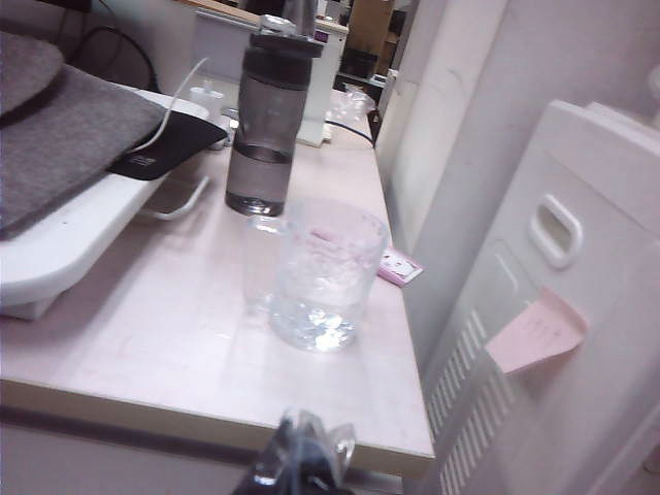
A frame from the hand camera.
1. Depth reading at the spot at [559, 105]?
about 44.3 cm
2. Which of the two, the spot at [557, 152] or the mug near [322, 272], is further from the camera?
the spot at [557, 152]
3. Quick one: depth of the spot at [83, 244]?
about 31.2 cm
